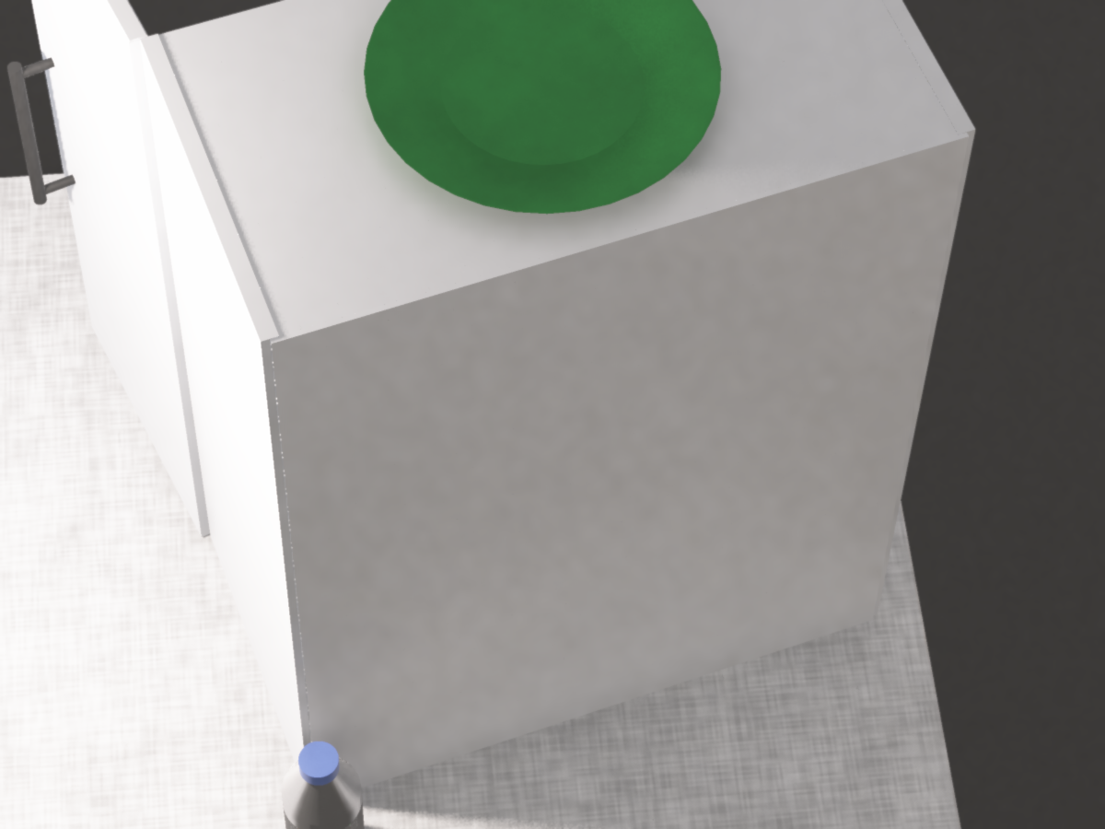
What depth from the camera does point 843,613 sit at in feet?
8.538

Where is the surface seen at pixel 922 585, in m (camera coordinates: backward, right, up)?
(-3.645, 0.421, -0.194)

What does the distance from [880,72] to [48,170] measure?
2.011 m

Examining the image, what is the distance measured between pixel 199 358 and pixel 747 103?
1.597ft

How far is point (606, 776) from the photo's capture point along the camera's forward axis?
2.548 metres

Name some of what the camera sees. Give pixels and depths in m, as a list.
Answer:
- plate (542, 96): 2.104 m

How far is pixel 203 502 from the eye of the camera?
8.596 ft

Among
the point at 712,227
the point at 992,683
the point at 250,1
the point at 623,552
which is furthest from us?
the point at 250,1

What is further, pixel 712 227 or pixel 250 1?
pixel 250 1

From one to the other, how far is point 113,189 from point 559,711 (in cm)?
54.8

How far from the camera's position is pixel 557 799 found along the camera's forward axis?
253.7 cm

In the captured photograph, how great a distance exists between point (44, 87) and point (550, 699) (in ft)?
5.706

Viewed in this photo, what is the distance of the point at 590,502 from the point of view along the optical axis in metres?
2.305

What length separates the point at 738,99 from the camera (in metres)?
2.110

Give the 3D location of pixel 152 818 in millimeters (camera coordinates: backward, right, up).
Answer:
(-2522, -315, -318)

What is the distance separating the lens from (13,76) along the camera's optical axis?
2.421 m

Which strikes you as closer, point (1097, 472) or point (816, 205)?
point (816, 205)

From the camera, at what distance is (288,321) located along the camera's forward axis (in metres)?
2.007
